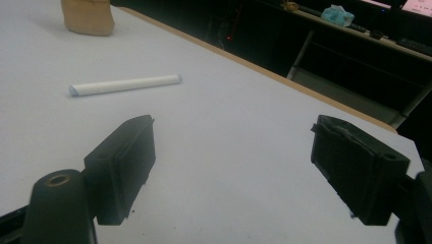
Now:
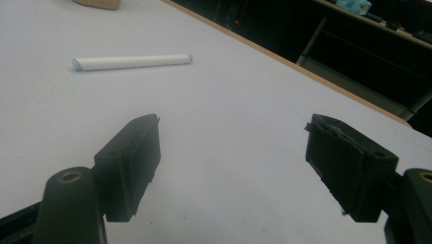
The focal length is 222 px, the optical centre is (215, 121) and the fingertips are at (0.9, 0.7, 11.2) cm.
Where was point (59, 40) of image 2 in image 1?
[56, 68]
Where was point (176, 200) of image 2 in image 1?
[167, 211]
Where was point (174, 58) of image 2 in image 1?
[165, 79]
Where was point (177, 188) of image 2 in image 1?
[168, 199]
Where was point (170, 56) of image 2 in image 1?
[161, 77]
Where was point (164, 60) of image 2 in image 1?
[155, 81]
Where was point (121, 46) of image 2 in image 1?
[115, 70]
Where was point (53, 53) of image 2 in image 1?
[51, 81]
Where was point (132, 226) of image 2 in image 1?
[125, 238]
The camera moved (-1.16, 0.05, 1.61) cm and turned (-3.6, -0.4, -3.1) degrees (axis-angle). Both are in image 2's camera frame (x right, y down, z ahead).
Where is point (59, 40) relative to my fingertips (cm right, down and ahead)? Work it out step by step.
In image 1: (56, 68)
Lens distortion: small
Corrected for the turn = (56, 68) rotated by (3.6, 0.4, 3.1) degrees = (59, 45)
Disparity in y = 45 − 40 = 5 px, too small to triangulate
Depth ≈ 26.4 cm
Right of the camera ≈ -18.7 cm
Down from the camera ≈ -9.8 cm
Offset = (right, down, depth) − fingertips = (-18.7, -9.8, 26.4) − (0.9, 0.7, 11.2) = (-19.6, -10.5, 15.2) cm
Between the fingers? no
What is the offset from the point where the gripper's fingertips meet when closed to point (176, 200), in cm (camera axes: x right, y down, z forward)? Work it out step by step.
In image 1: (167, 211)
Lens distortion: small
Corrected for the turn = (167, 211) rotated by (3.6, 0.4, 3.1) degrees = (165, 192)
Disparity in x = 165 − 176 = -11 px
Pixels from centre = 165 − 215 = -50 px
Depth = (focal length × move right − pixels from centre × move ahead) / disparity = (222 × (-1.16) − (-50) × 1.61) / (-11) = (-257.52 − (-80.5)) / (-11) = -177.02 / (-11) = 16.1 cm
Right of the camera = (x − centre x) × depth / focal length = (176 − 215) × 16.1 / 222 = -2.8 cm
Down from the camera = (y − centre y) × depth / focal length = (200 − 121) × 16.1 / 222 = 5.7 cm
Offset = (right, down, depth) − fingertips = (-2.8, 5.7, 16.1) − (0.9, 0.7, 11.2) = (-3.7, 5.0, 4.9) cm
Between the fingers? no
